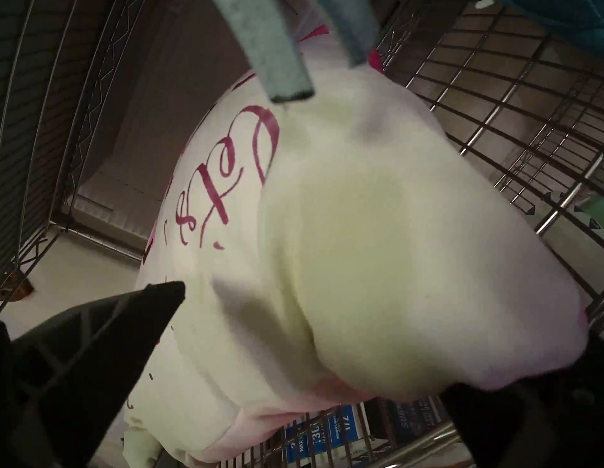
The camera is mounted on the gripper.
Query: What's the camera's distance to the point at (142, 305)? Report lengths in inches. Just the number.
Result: 3.5
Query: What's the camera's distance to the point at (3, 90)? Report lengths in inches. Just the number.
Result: 8.4
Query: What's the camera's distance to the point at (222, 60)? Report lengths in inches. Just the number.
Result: 21.2
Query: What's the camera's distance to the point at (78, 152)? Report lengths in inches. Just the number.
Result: 18.2
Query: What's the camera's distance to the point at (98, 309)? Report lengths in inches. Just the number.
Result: 3.1
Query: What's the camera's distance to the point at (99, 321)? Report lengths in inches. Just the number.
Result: 3.0
